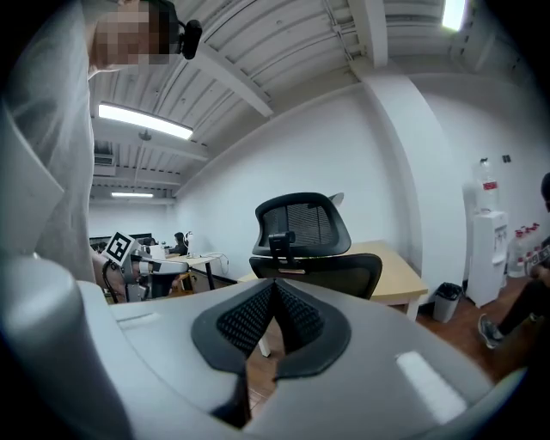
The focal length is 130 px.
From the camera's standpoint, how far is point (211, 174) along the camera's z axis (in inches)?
99.74

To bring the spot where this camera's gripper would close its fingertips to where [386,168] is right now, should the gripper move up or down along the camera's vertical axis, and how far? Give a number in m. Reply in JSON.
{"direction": "up", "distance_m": 0.519}

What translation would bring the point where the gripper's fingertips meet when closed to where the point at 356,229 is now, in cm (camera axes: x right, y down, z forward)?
(86.9, 11.3, 114.7)

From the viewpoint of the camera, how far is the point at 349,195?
1.28m

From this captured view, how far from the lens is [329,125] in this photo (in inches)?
51.82

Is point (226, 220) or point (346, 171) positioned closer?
point (346, 171)

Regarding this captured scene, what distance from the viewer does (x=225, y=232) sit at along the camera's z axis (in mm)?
2353

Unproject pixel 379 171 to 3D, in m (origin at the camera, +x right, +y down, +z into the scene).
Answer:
(1.072, -0.443, 1.095)

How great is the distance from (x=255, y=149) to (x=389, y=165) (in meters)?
1.79

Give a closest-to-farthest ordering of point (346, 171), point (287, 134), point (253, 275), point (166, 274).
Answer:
point (166, 274) < point (253, 275) < point (346, 171) < point (287, 134)

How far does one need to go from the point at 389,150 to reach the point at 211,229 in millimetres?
3144

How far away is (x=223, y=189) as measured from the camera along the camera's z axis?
233.7 centimetres

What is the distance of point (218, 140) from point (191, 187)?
1.55 m

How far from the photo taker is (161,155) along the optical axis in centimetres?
220.1

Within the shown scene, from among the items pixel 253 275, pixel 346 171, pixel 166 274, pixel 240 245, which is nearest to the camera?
pixel 166 274

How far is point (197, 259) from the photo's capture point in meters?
1.56

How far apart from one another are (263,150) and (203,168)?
1642mm

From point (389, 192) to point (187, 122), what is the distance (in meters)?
2.98

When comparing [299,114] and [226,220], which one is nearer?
[299,114]

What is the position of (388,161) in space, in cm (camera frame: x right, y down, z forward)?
(115.8, -54.8, 103.4)

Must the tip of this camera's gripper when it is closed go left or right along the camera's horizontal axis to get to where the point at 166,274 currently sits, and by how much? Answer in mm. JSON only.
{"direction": "left", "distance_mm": 217}

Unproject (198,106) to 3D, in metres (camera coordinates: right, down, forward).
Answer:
(-1.131, -1.601, 1.418)

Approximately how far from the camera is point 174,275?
0.22 metres

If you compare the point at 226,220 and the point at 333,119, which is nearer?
the point at 333,119

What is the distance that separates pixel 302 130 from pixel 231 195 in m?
1.53

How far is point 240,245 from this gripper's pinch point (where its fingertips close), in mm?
2198

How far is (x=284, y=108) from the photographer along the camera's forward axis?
59.30 inches
